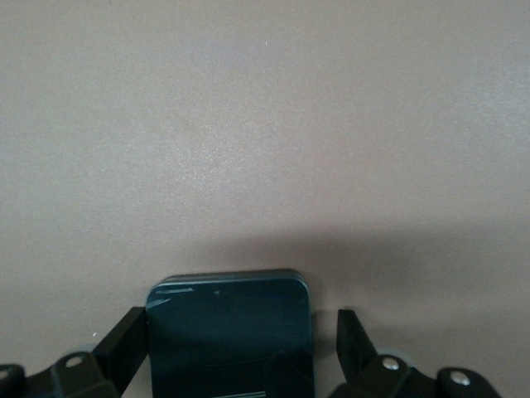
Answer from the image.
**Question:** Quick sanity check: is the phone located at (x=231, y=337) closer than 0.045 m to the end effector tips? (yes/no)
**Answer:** Yes

